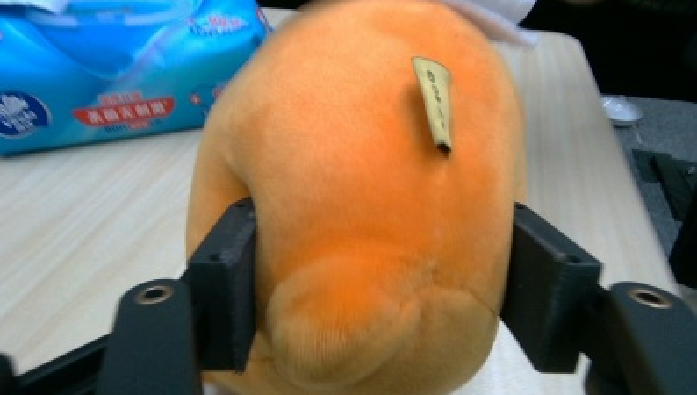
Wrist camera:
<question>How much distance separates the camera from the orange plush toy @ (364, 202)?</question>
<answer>72 millimeters</answer>
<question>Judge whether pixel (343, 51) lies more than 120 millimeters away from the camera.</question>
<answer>Nope</answer>
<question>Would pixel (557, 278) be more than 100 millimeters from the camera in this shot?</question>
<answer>Nope</answer>
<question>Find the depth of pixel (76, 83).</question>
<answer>226 millimeters</answer>
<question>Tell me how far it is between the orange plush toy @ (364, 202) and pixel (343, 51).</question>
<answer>34 millimeters</answer>
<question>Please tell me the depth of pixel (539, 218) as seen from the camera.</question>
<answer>88 millimeters</answer>
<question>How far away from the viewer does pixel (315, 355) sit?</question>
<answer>67 millimeters</answer>
